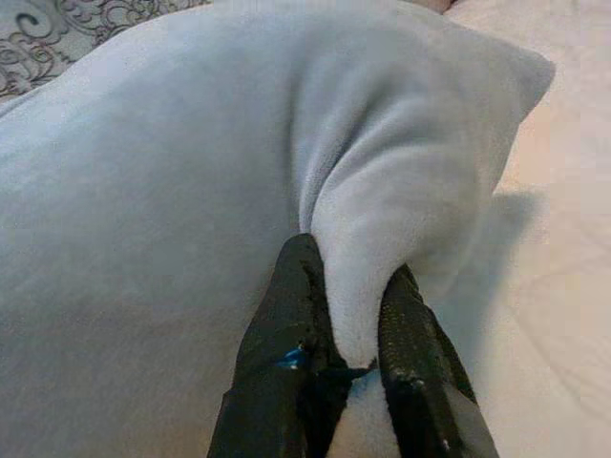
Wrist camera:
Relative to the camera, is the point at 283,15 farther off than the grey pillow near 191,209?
Yes
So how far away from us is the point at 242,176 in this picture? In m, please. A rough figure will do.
0.11 m
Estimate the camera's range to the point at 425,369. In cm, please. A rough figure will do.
6 cm
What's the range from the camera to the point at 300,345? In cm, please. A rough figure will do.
6 cm
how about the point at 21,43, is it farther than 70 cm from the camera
No
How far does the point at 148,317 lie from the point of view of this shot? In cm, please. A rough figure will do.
9 cm
